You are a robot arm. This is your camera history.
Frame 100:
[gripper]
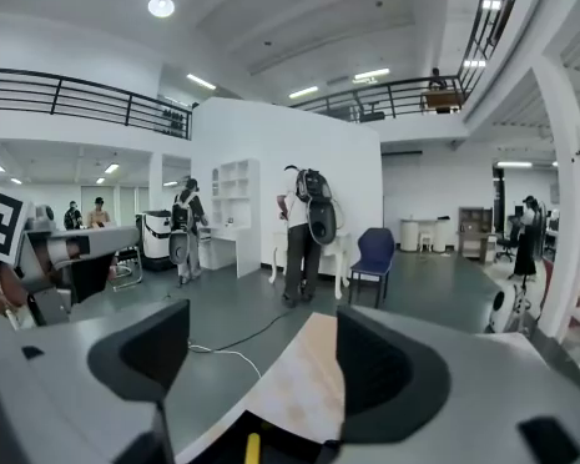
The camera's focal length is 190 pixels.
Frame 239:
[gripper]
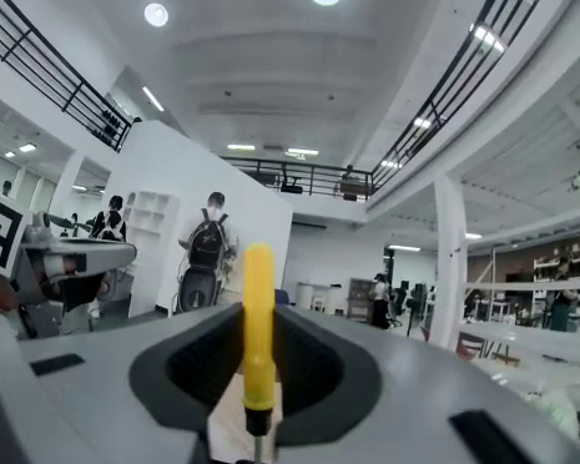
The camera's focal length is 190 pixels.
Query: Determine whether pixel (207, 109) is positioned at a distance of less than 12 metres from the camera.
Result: Yes.
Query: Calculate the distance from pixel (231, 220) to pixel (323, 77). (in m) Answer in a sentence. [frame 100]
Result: The distance is about 6.63 metres.
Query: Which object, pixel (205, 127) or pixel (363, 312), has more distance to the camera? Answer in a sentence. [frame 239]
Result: I'd go with pixel (205, 127).
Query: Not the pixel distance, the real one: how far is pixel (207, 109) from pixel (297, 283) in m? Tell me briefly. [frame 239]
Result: Roughly 6.75 metres in a straight line.
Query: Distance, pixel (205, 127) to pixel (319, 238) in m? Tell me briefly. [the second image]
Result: 6.29 metres
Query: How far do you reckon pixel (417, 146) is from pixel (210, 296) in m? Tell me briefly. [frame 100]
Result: Just about 5.41 metres.
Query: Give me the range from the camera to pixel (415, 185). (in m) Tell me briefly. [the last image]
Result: Approximately 2.56 metres.
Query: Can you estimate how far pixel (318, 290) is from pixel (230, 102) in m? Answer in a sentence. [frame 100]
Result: I'd say 3.79 metres.
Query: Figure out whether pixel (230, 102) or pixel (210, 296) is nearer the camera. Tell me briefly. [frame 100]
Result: Closer: pixel (210, 296)
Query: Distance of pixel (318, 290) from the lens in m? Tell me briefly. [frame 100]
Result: Estimated at 2.53 metres.
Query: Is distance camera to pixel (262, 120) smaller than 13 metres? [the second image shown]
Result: Yes.
